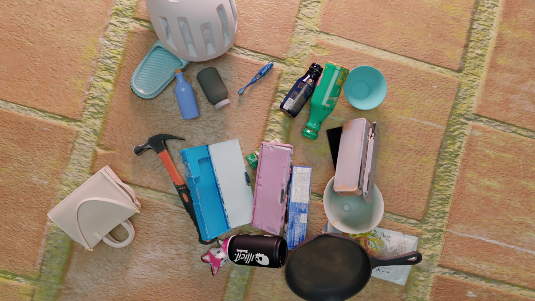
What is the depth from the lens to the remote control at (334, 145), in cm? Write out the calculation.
Opposite edges: (341, 126), (334, 168)
Physical size parallel to the image plane ≈ 12.1 cm
Apparent size = √((341 − 334)² + (168 − 126)²) = 43 px
Focal length ≈ 380 px
Depth = focal length × physical size / apparent size = 380 × 12.1 / 43 = 106.9 cm
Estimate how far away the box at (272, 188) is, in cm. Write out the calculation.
Opposite edges: (276, 142), (265, 231)
Physical size parallel to the image plane ≈ 23.4 cm
Apparent size = √((276 − 265)² + (231 − 142)²) = 90 px
Depth = focal length × physical size / apparent size = 380 × 23.4 / 90 = 98.8 cm
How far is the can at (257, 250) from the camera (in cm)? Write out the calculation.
Opposite edges: (227, 249), (287, 253)
Physical size parallel to the image plane ≈ 15.8 cm
Apparent size = √((287 − 227)² + (253 − 249)²) = 60 px
Depth = focal length × physical size / apparent size = 380 × 15.8 / 60 = 100.1 cm
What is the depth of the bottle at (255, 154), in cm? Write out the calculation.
Opposite edges: (248, 164), (281, 141)
Physical size parallel to the image plane ≈ 11.0 cm
Apparent size = √((281 − 248)² + (164 − 141)²) = 40 px
Depth = focal length × physical size / apparent size = 380 × 11.0 / 40 = 104.5 cm
